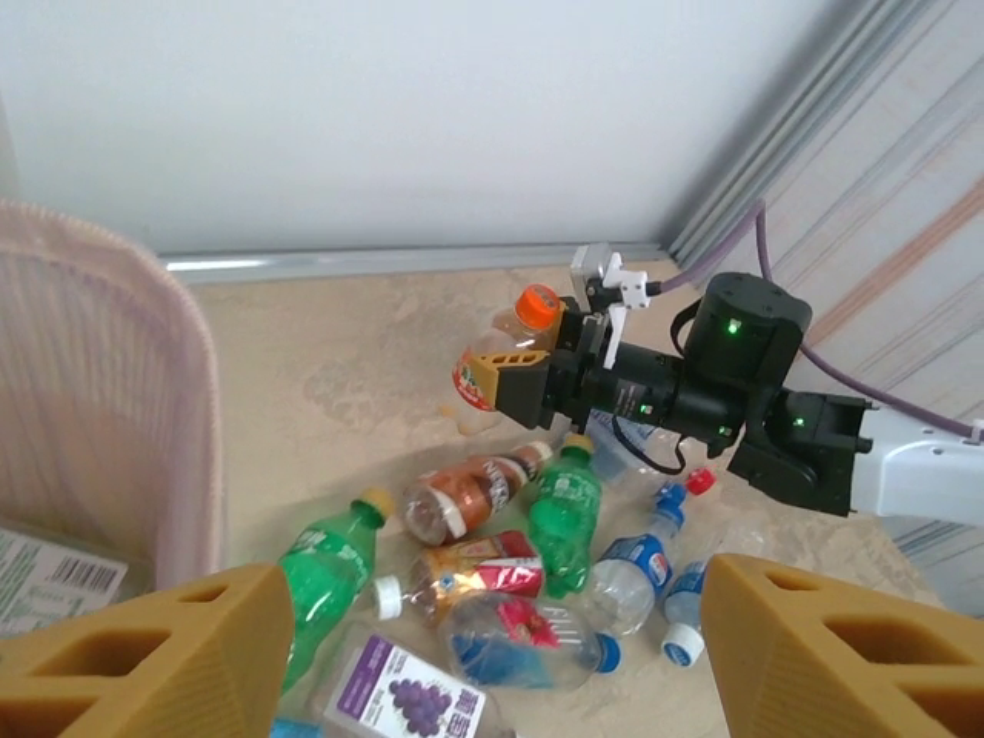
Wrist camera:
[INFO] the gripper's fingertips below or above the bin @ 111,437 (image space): below
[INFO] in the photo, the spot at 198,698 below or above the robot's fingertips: below
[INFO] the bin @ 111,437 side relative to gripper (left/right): left
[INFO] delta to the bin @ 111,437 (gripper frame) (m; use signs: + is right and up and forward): (-0.175, -0.079, 0.162)
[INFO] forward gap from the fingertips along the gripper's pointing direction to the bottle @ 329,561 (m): 0.246
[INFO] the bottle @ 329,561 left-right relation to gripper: left
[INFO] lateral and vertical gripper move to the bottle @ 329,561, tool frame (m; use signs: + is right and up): (-0.112, -0.236)
